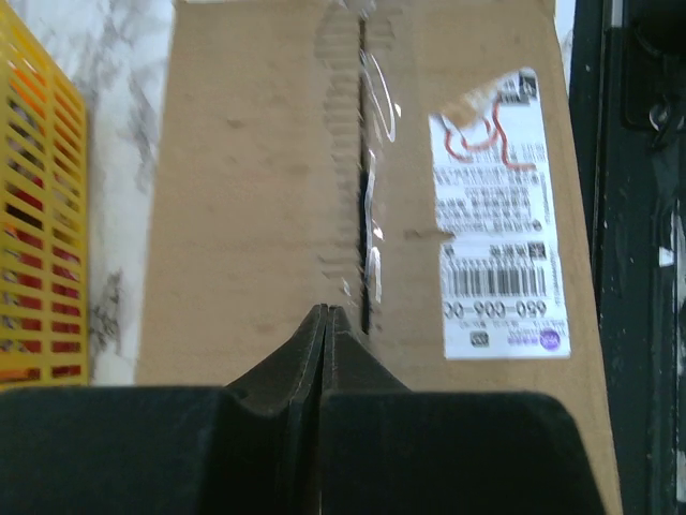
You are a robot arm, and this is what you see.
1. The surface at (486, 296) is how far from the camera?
Close to 16.9 centimetres.
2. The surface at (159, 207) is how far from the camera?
Close to 18.1 centimetres.
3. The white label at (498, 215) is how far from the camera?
Close to 17.6 centimetres.
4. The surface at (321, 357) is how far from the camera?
Close to 9.7 centimetres.
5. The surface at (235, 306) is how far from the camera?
Close to 17.2 centimetres.
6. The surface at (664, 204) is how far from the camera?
Close to 36.7 centimetres.
